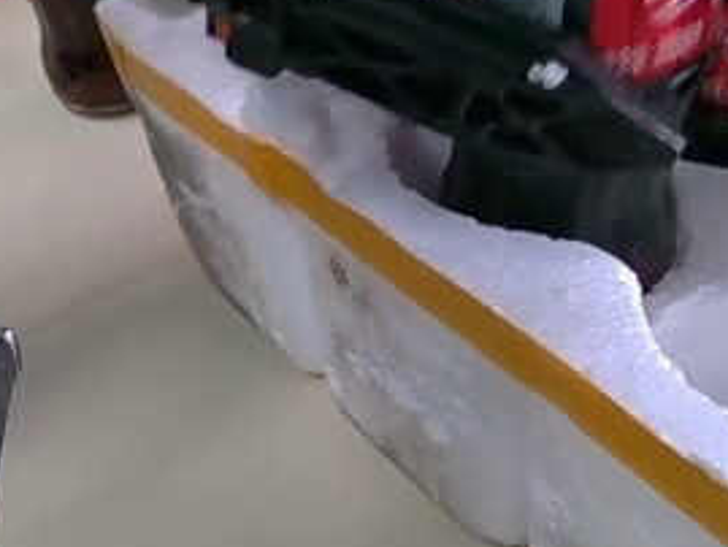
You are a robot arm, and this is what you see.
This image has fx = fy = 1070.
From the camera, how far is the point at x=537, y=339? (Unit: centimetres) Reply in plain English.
Seen from the camera, the point at x=537, y=339 lies at a depth of 20.1 cm.
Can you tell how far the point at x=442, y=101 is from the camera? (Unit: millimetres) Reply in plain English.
The point at x=442, y=101 sits 215 mm from the camera.
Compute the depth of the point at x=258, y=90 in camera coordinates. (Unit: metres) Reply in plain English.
The z-distance from the camera to the point at x=258, y=90 is 0.264 m.
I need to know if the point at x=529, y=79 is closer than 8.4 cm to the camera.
Nope.
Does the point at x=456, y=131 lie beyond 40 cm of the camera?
Nope.
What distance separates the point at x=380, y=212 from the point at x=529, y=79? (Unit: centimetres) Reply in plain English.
The direct distance between the point at x=380, y=212 and the point at x=529, y=79 works out to 4.7 cm.
